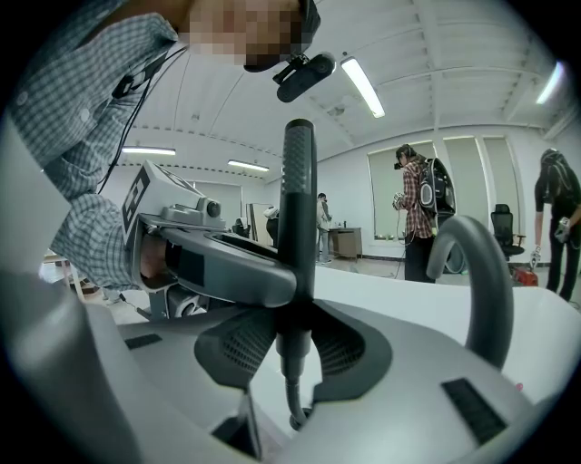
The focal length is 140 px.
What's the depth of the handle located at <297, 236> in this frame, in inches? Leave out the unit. 3.9
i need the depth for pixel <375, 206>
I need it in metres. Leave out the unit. 2.868
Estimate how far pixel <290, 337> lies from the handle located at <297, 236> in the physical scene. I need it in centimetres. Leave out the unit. 8.4
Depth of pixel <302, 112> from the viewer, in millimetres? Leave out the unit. 2096
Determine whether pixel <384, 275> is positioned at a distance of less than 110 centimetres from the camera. No.
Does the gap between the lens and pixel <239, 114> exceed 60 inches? Yes.
